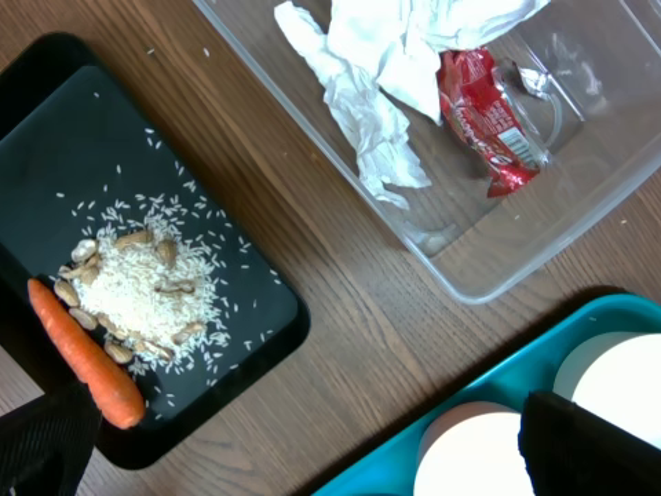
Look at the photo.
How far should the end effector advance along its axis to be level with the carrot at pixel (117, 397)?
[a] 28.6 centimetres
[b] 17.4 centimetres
b
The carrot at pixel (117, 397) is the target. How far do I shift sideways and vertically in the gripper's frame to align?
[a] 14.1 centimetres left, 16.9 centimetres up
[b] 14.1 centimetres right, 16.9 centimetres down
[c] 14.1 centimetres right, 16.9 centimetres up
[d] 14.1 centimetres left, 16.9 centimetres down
d
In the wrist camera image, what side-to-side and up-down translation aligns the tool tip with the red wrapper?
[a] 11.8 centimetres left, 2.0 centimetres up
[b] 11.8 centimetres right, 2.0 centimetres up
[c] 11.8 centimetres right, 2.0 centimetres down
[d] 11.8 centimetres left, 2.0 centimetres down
b
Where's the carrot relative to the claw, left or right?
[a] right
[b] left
b
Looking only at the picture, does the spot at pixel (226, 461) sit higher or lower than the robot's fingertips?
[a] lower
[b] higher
a
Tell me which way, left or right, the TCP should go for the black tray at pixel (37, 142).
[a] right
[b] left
b
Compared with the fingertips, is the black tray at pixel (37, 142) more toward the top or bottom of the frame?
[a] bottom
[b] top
b
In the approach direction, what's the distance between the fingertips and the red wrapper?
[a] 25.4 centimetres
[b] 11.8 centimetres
a
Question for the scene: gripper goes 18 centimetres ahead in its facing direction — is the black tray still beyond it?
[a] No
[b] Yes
b
